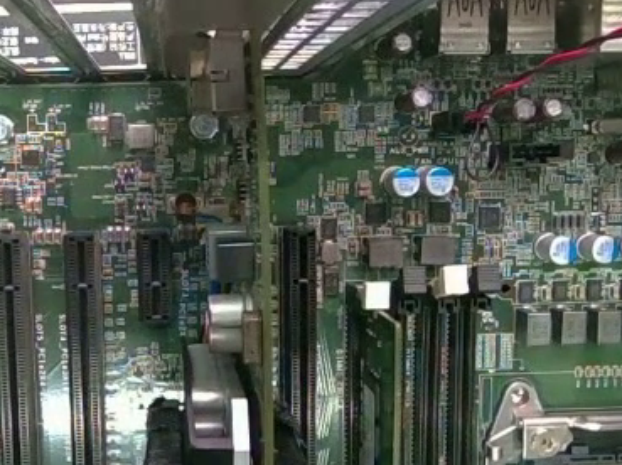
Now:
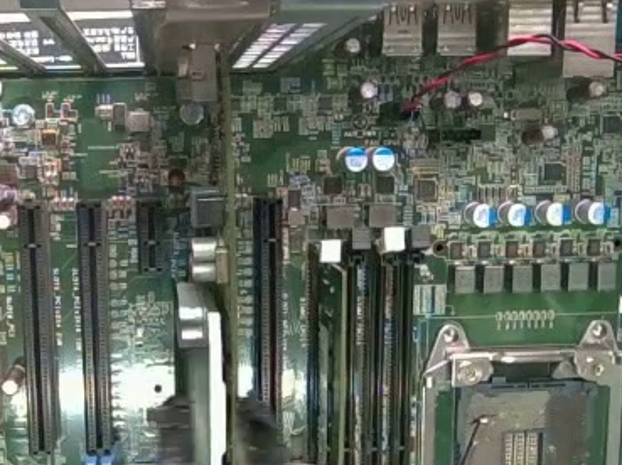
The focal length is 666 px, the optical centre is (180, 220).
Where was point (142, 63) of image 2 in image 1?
[144, 64]
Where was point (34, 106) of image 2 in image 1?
[13, 118]
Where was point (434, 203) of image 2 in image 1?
[498, 234]
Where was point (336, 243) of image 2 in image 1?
[384, 286]
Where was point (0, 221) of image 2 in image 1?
out of view
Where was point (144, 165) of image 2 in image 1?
[146, 189]
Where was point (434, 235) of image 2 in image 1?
[500, 273]
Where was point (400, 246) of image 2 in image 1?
[462, 289]
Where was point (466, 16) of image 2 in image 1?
[542, 5]
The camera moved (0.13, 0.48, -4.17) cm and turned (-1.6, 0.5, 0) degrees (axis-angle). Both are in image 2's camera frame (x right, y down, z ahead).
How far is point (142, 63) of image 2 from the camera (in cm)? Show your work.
Same point in image 1: (144, 64)
Lens distortion: small
Corrected for the turn = (144, 64) rotated by (1.6, -0.5, 0) degrees = (138, 44)
Shift in y = 44 - 63 = -19 px
Pixels from centre = 44 - 220 = -176 px
Depth = (focal length * move down - pixels from centre * move ahead) / shift = (666 * 0.48 - (-176) * (-4.17)) / (-19) = (319.68 - 733.92) / (-19) = -414.24 / (-19) = 21.8 cm
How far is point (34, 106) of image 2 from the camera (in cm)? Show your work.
Same point in image 1: (13, 118)
Lens distortion: small
Corrected for the turn = (13, 118) rotated by (1.6, -0.5, 0) degrees = (6, 99)
Shift in x = 6 - 34 = -28 px
Pixels from centre = 6 - 180 = -174 px
Depth = (focal length * move right - pixels from centre * move ahead) / shift = (666 * 0.13 - (-174) * (-4.17)) / (-28) = (86.58 - 725.58) / (-28) = -639 / (-28) = 22.8 cm
